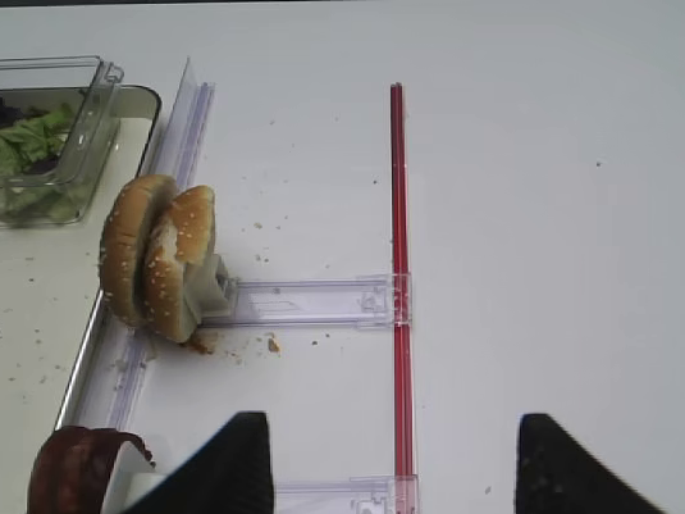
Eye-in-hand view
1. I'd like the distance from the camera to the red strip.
0.344 m
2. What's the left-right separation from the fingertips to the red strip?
0.007 m to the right
